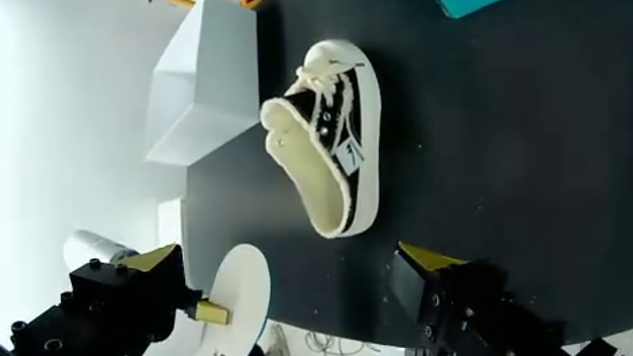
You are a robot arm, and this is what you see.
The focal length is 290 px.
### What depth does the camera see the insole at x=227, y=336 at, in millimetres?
It's 289 millimetres away.

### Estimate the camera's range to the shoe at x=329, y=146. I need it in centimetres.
Estimated at 29.5 centimetres.

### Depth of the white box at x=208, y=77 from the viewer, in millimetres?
I'd say 493 millimetres.

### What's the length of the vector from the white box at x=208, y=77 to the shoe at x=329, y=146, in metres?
~0.300 metres

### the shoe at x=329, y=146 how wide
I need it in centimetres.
About 13.6 centimetres, judging by the image.

